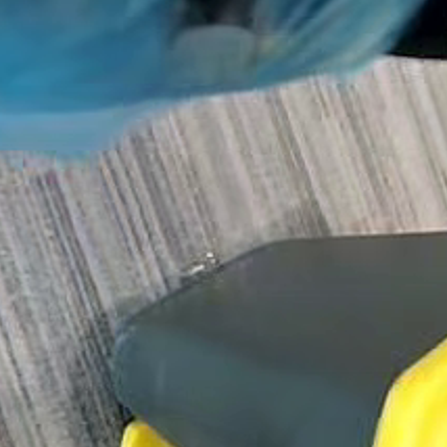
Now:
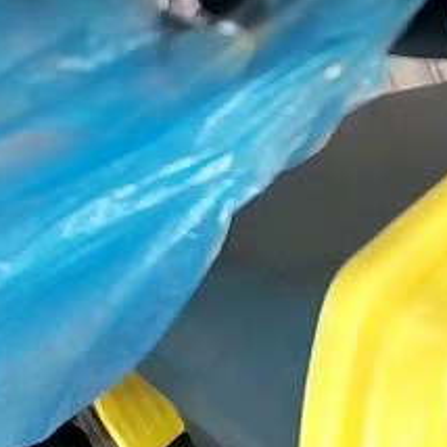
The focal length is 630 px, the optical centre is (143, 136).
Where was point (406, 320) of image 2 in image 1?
out of view
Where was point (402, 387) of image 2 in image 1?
out of view
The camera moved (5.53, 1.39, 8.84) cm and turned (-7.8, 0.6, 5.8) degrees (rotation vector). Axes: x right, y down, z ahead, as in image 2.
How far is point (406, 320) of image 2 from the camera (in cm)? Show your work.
Same point in image 1: out of view, so can't triangulate
Depth ≈ 19.4 cm
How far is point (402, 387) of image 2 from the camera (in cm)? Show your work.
Same point in image 1: out of view, so can't triangulate
Depth ≈ 18.7 cm
